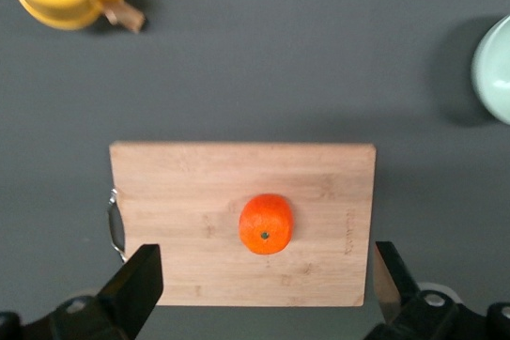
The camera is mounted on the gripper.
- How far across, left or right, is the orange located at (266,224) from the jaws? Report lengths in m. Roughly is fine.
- left 0.02 m
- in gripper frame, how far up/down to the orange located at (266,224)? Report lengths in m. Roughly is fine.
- down 0.07 m
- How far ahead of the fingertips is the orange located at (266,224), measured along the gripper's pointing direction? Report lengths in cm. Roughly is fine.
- ~25 cm
